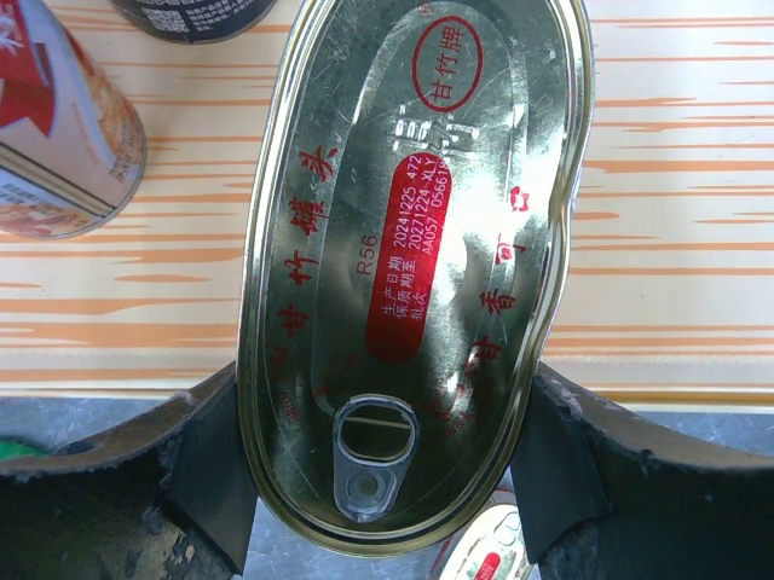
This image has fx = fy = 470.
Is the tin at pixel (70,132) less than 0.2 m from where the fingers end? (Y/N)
Y.

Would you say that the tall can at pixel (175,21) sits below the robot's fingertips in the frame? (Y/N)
N.

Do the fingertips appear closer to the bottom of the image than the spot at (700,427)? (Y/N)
N.

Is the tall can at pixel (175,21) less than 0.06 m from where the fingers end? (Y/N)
N.

